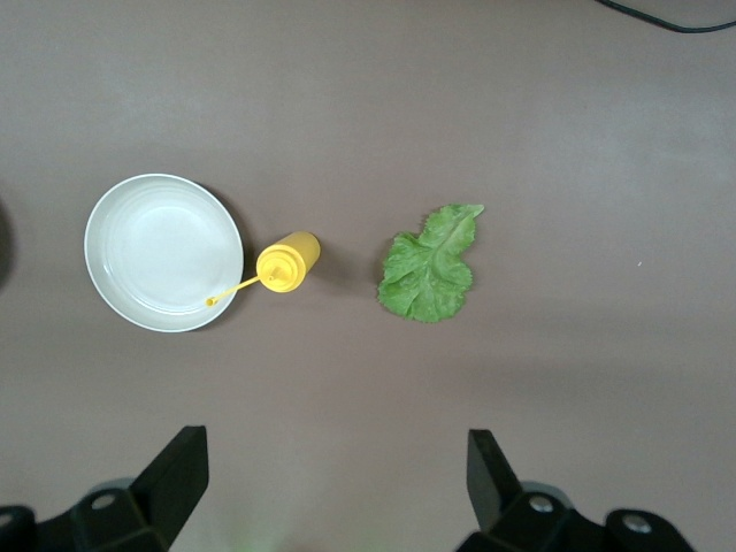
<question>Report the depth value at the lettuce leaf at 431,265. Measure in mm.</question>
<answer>558 millimeters</answer>
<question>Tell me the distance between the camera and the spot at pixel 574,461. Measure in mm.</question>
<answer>625 millimeters</answer>
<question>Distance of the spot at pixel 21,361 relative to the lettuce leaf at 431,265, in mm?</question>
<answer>575 millimeters</answer>
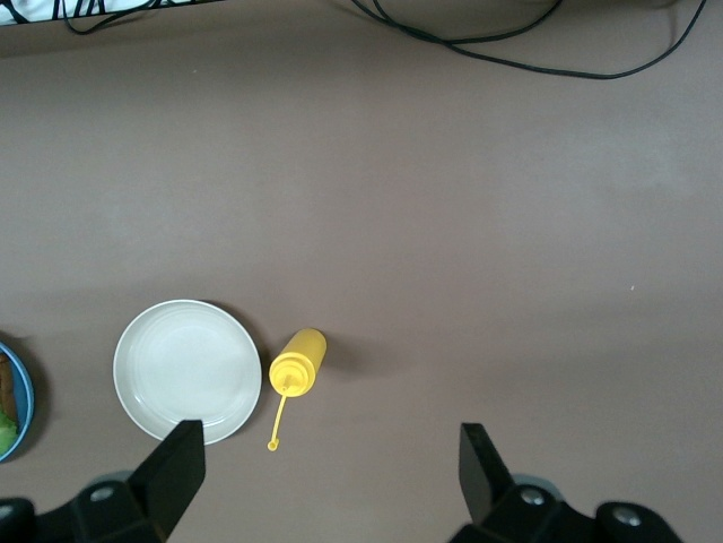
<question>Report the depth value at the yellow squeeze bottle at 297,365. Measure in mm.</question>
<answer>444 millimeters</answer>
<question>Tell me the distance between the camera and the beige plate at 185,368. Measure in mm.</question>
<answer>596 millimeters</answer>
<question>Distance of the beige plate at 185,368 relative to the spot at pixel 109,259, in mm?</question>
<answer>182 millimeters</answer>
